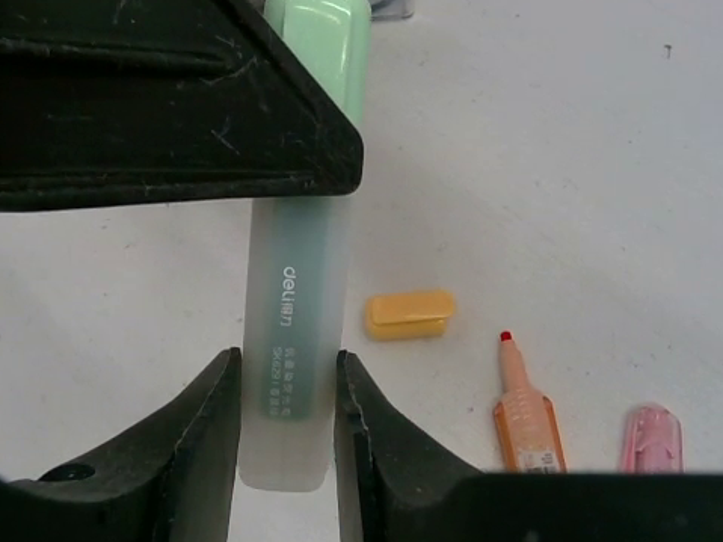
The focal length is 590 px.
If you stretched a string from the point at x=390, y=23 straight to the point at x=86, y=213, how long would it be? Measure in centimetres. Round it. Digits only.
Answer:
23
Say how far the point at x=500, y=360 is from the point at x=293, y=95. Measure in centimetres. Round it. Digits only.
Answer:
22
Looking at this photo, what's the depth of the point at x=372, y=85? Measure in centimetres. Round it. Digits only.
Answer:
38
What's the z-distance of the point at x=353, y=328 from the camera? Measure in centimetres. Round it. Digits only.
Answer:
32
